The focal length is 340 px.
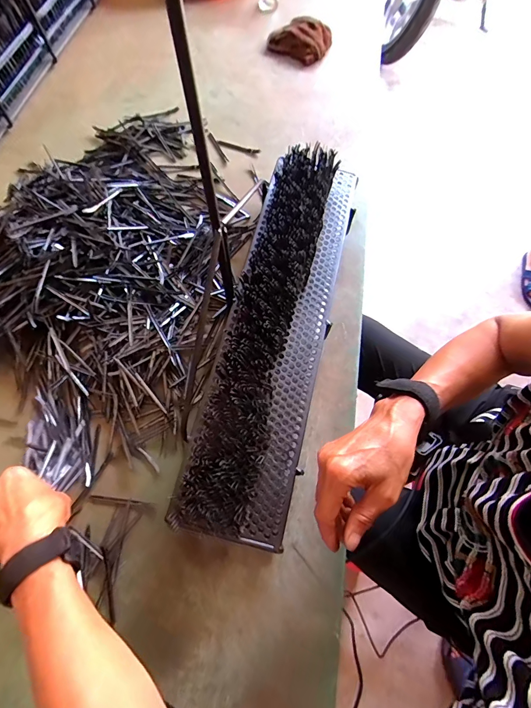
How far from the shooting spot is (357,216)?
63.4cm

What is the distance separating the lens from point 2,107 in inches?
26.51

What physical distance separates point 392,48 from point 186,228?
140.6 centimetres

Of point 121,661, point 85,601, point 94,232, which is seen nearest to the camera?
point 121,661

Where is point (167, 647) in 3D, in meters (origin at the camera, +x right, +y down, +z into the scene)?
(-0.119, 0.360, 0.422)

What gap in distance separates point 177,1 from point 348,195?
439mm

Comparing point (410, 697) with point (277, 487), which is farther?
point (410, 697)

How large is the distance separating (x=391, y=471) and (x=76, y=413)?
448 mm

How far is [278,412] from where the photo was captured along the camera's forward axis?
1.496ft

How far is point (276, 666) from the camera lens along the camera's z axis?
0.40 metres

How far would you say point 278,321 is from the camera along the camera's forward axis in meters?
0.46

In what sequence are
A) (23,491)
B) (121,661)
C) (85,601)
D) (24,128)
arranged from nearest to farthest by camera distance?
1. (121,661)
2. (85,601)
3. (23,491)
4. (24,128)

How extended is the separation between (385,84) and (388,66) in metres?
0.07

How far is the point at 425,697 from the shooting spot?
0.81 metres

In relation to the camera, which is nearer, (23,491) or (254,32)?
(23,491)

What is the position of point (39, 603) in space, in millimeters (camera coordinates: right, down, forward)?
(-172, 190, 264)

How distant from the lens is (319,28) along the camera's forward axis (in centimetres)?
73.8

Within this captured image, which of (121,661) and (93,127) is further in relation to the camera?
(93,127)

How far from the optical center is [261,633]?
425mm

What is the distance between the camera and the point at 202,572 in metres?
0.45

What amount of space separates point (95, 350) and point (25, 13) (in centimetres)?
70.6

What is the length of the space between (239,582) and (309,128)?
0.85 meters

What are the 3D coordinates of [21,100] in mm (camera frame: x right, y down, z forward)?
(-501, -521, 717)
